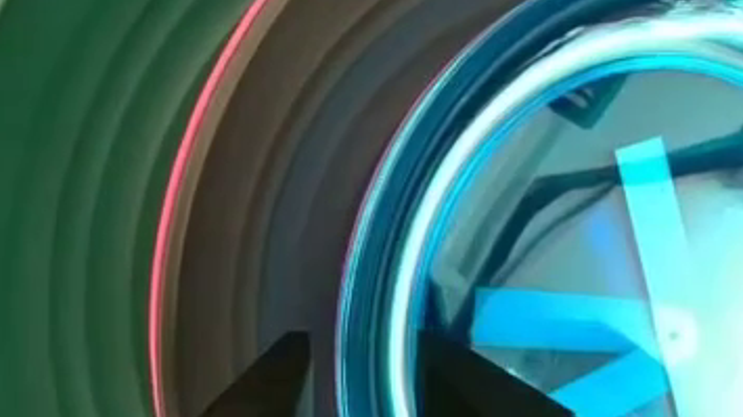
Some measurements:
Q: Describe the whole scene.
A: This is a close view of curved, ring-like bands, running from green on the left through brown and dark grey to a shiny blue and white rim on the right. Inside the rim are bright blue strips that meet near the right edge, with some dark shapes around them. Two dark, blurry shapes at the bottom are probably the gripper's fingers.
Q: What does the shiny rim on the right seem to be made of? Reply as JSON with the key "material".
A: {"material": "glossy plastic, glass or metal, hard to tell which"}
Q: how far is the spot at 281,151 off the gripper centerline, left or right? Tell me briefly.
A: 1.3 centimeters to the left, approximately.
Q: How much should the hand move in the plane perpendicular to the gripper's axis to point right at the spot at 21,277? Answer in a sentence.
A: Slide 5.9 centimeters to the left and 0.8 centimeters up.
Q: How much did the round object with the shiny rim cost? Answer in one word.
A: Unknown
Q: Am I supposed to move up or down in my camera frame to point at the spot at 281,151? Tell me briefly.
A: In the picture, up.
